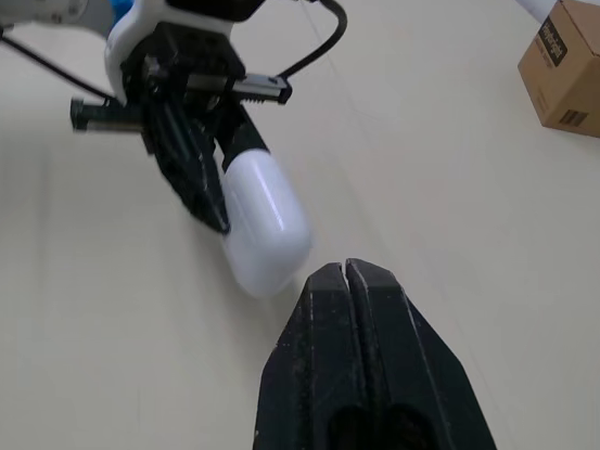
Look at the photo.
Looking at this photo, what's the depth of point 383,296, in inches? approx. 2.8 in
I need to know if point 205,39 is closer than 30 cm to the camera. yes
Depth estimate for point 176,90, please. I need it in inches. approx. 7.7 in
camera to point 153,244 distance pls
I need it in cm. approx. 30.8 cm
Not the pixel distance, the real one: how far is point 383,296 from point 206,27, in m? approx. 0.180 m
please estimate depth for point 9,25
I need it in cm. approx. 24.1 cm
